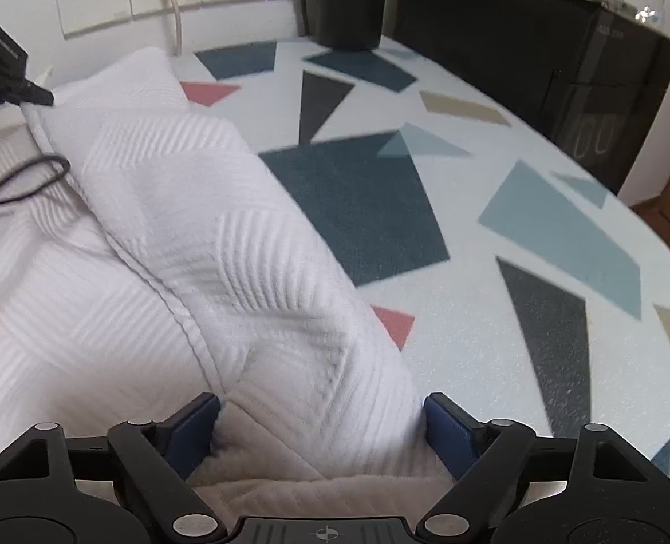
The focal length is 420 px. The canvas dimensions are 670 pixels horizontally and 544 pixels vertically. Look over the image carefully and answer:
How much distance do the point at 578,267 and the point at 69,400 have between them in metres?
0.294

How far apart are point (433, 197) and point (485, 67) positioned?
261 mm

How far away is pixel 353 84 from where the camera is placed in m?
0.408

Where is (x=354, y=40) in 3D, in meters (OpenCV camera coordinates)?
(0.025, -0.287, 0.479)

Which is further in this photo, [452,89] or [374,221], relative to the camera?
[452,89]

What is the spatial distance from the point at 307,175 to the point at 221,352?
15.4 centimetres

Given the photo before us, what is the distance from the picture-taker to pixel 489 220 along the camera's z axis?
10.73 inches

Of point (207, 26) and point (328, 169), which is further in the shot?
point (207, 26)

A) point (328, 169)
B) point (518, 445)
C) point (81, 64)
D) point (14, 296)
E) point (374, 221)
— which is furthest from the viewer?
point (81, 64)

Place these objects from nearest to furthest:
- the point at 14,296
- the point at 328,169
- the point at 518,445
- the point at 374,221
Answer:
1. the point at 518,445
2. the point at 14,296
3. the point at 374,221
4. the point at 328,169

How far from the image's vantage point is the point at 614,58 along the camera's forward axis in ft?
1.151

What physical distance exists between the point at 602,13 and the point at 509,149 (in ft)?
0.586

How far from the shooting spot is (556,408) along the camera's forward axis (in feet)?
0.596

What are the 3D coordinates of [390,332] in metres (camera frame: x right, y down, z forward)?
(0.027, 0.029, 0.206)

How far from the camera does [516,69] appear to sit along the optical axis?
0.399 metres

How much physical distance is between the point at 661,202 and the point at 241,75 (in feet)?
7.177

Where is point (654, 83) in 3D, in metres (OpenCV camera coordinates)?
(0.441, -0.266, 0.427)

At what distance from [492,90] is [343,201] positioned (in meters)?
0.291

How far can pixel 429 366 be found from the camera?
0.194m

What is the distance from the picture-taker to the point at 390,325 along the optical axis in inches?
8.20

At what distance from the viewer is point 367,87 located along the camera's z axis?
0.408 m

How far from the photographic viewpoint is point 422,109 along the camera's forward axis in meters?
0.380

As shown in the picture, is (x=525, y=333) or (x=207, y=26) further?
(x=207, y=26)
